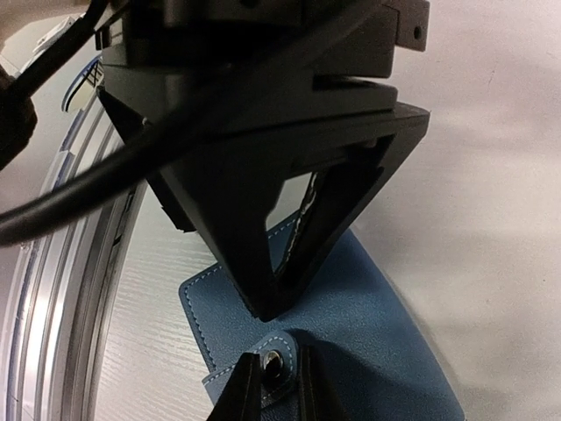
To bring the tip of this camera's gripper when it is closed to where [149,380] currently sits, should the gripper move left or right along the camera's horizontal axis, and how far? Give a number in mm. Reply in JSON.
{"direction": "left", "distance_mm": 62}

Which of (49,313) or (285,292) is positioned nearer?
(285,292)

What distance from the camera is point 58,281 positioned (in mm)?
160

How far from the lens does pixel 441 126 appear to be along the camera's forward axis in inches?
5.08

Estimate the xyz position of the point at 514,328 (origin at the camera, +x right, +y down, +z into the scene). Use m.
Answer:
(0.094, 0.046, 0.086)

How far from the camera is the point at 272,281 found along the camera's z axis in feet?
0.264

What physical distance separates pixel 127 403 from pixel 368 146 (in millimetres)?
165

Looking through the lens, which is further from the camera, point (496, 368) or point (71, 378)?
point (71, 378)

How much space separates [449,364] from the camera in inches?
3.56

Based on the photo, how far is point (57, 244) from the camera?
0.572ft

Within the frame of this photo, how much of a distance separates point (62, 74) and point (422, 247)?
477 millimetres

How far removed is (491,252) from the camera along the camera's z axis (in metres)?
0.100

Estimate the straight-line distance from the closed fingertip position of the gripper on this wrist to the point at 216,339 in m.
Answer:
0.029

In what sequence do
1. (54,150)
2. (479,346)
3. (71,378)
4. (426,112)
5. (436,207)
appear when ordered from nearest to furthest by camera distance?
1. (426,112)
2. (479,346)
3. (436,207)
4. (71,378)
5. (54,150)

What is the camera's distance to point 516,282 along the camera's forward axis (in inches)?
3.61

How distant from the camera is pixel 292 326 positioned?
0.105m

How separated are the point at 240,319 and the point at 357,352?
47mm

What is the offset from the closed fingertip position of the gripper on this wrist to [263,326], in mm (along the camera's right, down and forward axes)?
(-3, -8, 16)

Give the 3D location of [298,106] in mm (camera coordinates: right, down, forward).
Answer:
(3, -15, 41)

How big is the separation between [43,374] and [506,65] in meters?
0.349

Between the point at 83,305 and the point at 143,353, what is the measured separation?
6.0 cm

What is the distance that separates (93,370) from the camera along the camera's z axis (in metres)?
0.140

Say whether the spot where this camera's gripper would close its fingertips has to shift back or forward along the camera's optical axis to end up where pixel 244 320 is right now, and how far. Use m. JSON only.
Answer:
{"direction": "forward", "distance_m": 0.019}

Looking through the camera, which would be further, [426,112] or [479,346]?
[479,346]

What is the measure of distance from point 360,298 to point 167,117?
9.1cm

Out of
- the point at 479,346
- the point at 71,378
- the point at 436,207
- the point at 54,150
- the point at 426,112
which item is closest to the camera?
the point at 426,112

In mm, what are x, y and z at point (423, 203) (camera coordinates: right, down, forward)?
(64, -3, 119)
